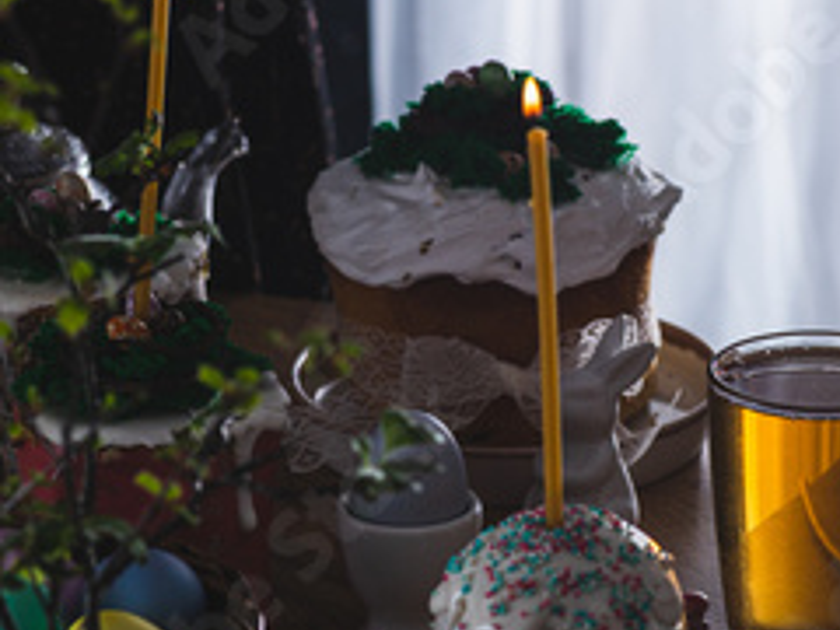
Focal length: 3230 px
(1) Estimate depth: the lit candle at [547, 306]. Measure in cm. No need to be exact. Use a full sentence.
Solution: In camera coordinates, the lit candle at [547, 306] has a depth of 94 cm.
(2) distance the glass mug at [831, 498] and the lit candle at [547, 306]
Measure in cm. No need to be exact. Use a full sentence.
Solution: The Euclidean distance from the glass mug at [831, 498] to the lit candle at [547, 306] measures 17 cm.
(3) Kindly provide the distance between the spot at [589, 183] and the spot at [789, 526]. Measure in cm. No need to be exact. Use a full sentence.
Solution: A straight line from the spot at [589, 183] to the spot at [789, 526] would be 28 cm long.
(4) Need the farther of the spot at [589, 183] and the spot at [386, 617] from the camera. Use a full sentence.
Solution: Of the spot at [589, 183] and the spot at [386, 617], the more remote from the camera is the spot at [589, 183].
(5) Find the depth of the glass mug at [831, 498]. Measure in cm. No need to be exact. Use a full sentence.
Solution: In this image, the depth of the glass mug at [831, 498] is roughly 107 cm.
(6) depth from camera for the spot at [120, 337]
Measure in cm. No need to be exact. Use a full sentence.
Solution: From the lens, the spot at [120, 337] is about 109 cm away.
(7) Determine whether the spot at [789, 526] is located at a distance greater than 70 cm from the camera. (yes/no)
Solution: yes
